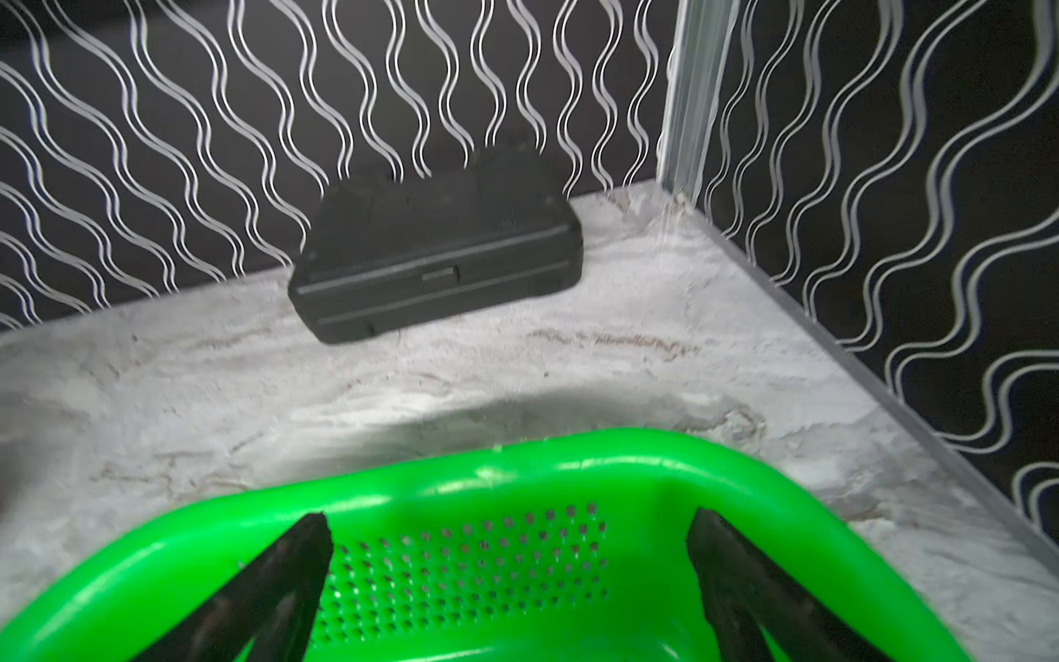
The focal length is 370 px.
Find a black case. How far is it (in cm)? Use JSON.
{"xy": [436, 252], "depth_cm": 28.2}
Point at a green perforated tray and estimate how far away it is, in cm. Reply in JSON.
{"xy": [515, 463], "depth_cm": 12.1}
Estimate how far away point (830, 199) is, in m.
0.262
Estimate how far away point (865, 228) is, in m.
0.243
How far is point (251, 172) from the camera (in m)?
0.415
